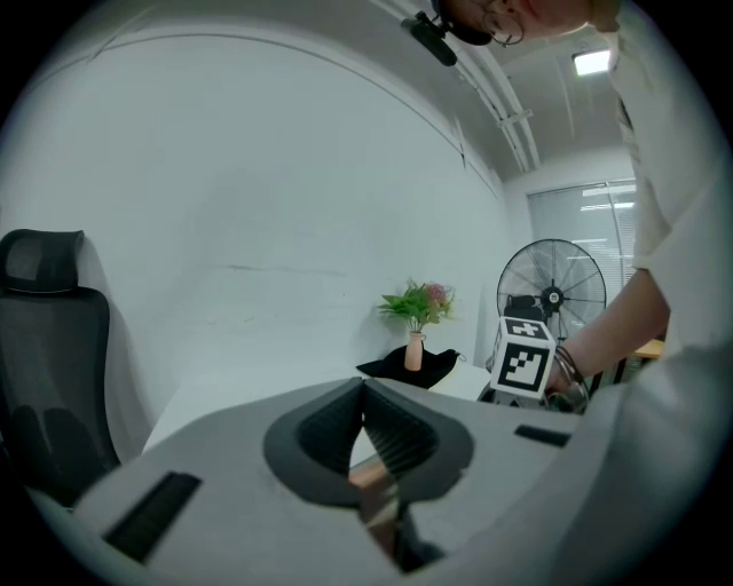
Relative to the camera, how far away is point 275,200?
410 mm

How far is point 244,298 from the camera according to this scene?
380 millimetres

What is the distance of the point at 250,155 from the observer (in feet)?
1.161

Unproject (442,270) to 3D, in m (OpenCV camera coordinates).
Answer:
(0.400, -0.116, 0.853)

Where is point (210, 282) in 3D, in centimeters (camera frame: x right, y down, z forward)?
(-37.4, -2.6, 33.2)

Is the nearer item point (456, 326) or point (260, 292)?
point (260, 292)

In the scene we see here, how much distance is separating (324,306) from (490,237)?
1.621 m

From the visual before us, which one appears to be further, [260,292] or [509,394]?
[260,292]

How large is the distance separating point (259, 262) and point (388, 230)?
0.462 meters

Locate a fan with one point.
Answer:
(553, 295)

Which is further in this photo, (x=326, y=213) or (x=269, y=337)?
(x=326, y=213)

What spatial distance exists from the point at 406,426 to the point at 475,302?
1.316 m

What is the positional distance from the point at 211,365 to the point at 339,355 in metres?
0.365

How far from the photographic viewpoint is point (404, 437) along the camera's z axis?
66 mm

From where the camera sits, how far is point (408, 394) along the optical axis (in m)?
0.083

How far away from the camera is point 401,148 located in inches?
26.85

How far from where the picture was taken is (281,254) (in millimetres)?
429

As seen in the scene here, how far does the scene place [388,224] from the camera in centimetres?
63.7
